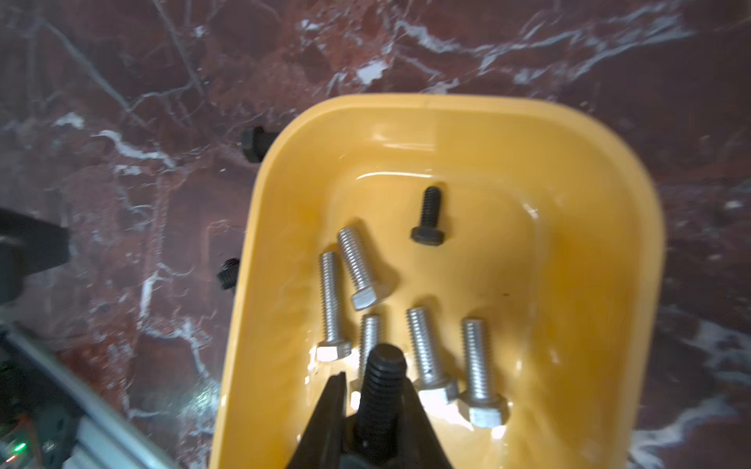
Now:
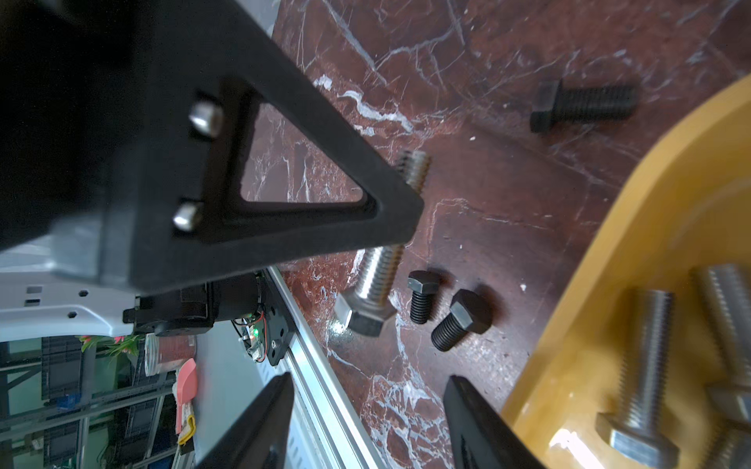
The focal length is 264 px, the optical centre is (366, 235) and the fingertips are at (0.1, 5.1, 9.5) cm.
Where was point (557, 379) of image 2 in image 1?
[296, 332]
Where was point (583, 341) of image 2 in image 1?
[302, 300]
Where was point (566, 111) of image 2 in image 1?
[263, 148]
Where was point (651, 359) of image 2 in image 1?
[329, 295]
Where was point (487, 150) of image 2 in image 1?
[234, 178]
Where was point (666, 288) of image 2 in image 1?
[330, 250]
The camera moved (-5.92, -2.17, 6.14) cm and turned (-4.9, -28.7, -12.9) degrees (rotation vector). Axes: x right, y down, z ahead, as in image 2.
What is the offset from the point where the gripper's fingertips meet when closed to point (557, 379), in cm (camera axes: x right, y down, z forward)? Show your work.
Match in image 1: (296, 332)
Lens distortion: small
With the camera's turn undone = (296, 332) rotated by (4.9, 28.7, 12.9) degrees = (413, 303)
Disparity in x = 413 - 557 = -144 px
Pixels from centre = 413 - 366 = 47 px
Depth = (focal length * move right - pixels from centre * move ahead) / disparity = (264 * (-5.92) - 47 * 6.14) / (-144) = (-1562.88 - 288.58) / (-144) = -1851.46 / (-144) = 12.9 cm
Right of the camera ~ 9.4 cm
Down from the camera ~ 6.6 cm
From the fingertips = (right, down, depth) - fingertips = (9.4, 6.6, 12.9) - (0.1, 5.1, 9.5) = (9.3, 1.5, 3.4) cm
Between the fingers? no
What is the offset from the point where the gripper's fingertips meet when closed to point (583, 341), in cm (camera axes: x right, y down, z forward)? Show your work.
Match in image 1: (302, 300)
Lens distortion: small
With the camera's turn undone = (302, 300) rotated by (4.9, 28.7, 12.9) degrees = (426, 275)
Disparity in x = 426 - 583 = -157 px
Pixels from centre = 426 - 366 = 60 px
Depth = (focal length * move right - pixels from centre * move ahead) / disparity = (264 * (-5.92) - 60 * 6.14) / (-157) = (-1562.88 - 368.4) / (-157) = -1931.28 / (-157) = 12.3 cm
Right of the camera ~ 10.1 cm
Down from the camera ~ 4.6 cm
From the fingertips = (right, down, depth) - fingertips = (10.1, 4.6, 12.3) - (0.1, 5.1, 9.5) = (10.0, -0.5, 2.8) cm
Between the fingers? no
